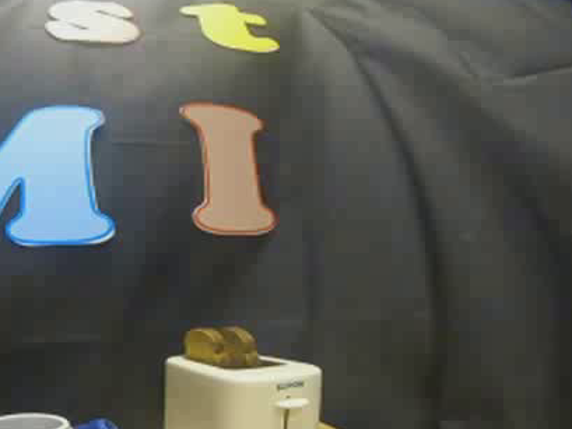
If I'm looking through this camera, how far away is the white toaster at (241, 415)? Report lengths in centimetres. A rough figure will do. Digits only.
38
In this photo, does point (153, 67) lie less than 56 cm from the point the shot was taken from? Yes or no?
no
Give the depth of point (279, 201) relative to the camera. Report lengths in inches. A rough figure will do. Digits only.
29
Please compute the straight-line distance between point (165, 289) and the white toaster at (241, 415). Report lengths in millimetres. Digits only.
274
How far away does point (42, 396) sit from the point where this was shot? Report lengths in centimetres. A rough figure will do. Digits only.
46
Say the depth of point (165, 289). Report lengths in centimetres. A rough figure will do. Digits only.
59
